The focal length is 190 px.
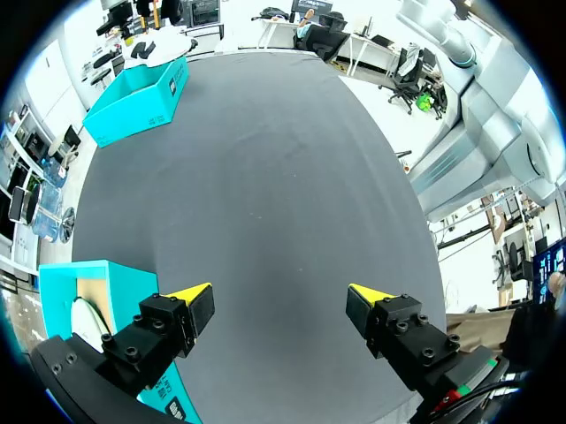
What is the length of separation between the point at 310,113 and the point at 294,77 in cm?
26.1

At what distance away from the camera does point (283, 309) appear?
0.295m

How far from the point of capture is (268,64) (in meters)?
0.625

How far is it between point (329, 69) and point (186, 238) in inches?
36.65

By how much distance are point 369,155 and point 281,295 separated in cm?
41.8

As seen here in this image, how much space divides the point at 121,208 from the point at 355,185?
0.558m

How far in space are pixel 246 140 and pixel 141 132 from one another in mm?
347

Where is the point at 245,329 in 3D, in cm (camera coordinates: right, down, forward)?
(-6.2, 19.2, 27.3)

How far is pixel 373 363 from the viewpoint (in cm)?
26.3

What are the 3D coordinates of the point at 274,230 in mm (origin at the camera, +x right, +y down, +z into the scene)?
(-13, 26, 347)

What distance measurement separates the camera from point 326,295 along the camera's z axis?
312 mm

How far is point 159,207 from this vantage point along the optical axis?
0.332 meters

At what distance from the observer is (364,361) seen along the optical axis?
0.265m

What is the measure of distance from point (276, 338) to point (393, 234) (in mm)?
332

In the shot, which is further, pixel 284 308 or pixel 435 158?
pixel 435 158

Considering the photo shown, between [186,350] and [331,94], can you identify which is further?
[331,94]

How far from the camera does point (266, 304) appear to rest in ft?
0.967

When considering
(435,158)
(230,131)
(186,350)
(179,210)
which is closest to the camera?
(186,350)

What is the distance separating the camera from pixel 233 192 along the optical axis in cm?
36.5

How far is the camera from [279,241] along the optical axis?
340 millimetres

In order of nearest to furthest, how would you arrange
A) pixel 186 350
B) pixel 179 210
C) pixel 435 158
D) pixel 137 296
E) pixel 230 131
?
pixel 186 350
pixel 137 296
pixel 179 210
pixel 230 131
pixel 435 158

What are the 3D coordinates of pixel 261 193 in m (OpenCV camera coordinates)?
(-0.041, -0.045, 0.371)

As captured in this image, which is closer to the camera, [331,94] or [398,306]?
[398,306]
